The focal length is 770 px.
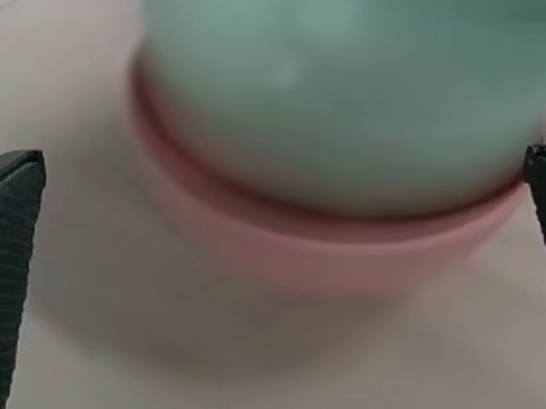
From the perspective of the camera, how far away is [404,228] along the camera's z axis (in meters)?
0.194

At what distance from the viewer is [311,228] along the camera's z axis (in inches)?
7.63

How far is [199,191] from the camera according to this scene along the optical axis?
203 mm

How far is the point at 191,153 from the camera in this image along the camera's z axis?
20.9cm

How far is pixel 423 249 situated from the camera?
0.632 feet
